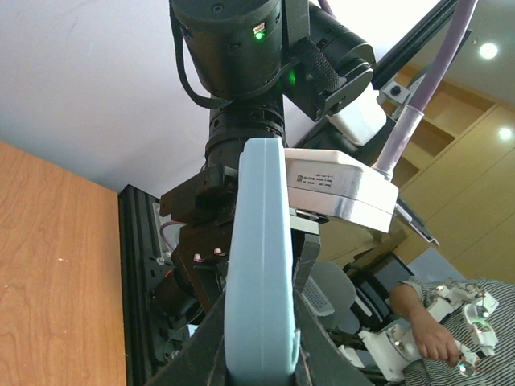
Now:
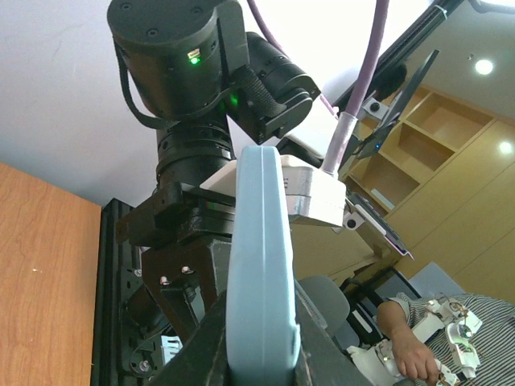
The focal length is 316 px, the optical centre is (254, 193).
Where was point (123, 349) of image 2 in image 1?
[154, 339]
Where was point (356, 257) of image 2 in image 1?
[356, 243]
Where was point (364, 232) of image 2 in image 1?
hidden
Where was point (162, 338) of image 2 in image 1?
[189, 327]
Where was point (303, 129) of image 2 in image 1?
[351, 110]
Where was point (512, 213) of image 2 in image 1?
[511, 199]
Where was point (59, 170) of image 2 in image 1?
[74, 156]
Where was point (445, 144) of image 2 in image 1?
[445, 129]
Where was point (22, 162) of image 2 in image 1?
[36, 147]
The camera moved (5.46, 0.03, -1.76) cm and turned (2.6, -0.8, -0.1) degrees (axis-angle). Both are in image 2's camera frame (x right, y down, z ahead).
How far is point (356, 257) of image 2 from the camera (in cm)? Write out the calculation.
Same point in image 1: (356, 243)
Lens distortion: small
Without the rotation = (356, 243) rotated by (-2.6, 0.8, 0.1) degrees = (362, 258)
Disparity in x = 362 - 356 = 6 px, too small to triangulate
Estimated depth: about 358.9 cm
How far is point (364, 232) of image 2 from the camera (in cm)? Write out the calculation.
Same point in image 1: hidden, so can't triangulate
Estimated depth: about 367.4 cm
